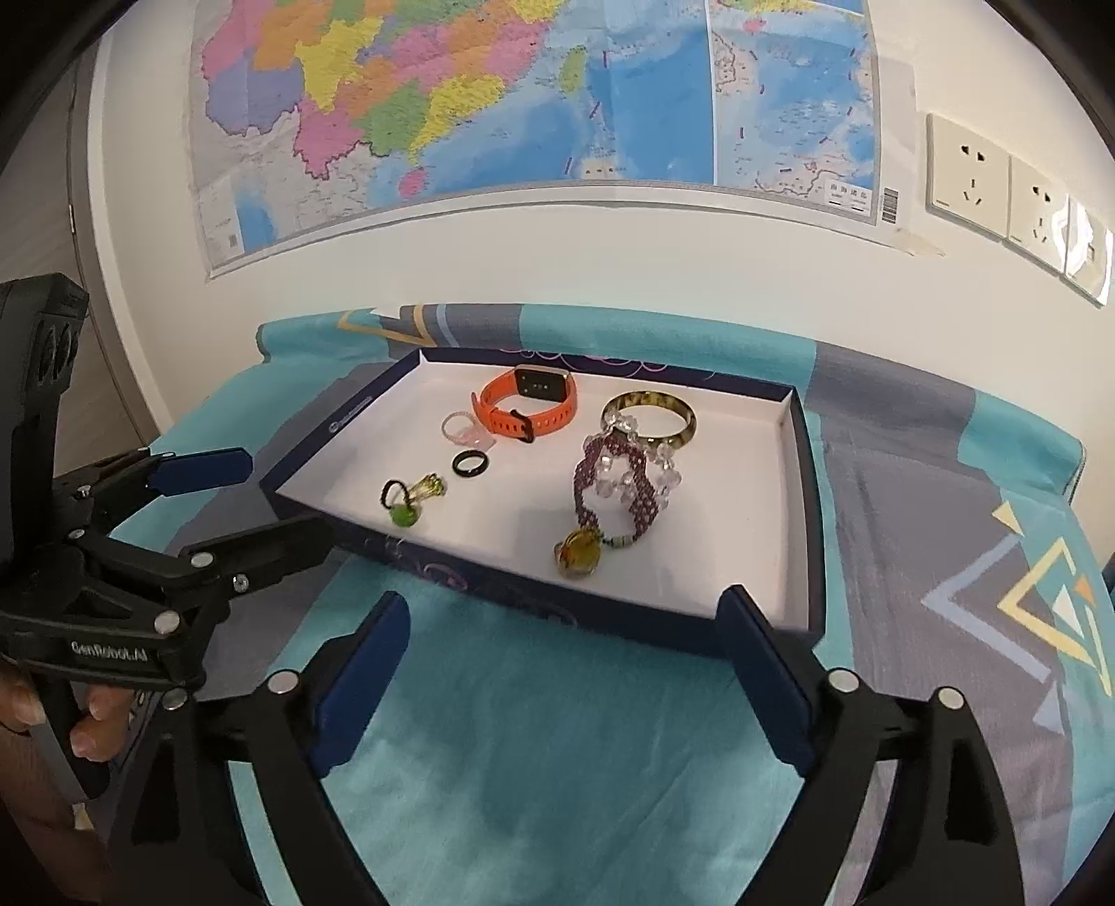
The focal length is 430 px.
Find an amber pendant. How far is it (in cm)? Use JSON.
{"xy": [578, 555], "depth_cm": 18.8}
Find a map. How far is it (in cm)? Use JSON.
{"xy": [458, 130], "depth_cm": 27.7}
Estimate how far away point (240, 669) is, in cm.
15.2
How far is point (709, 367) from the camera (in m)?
0.32
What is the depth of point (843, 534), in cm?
19.4
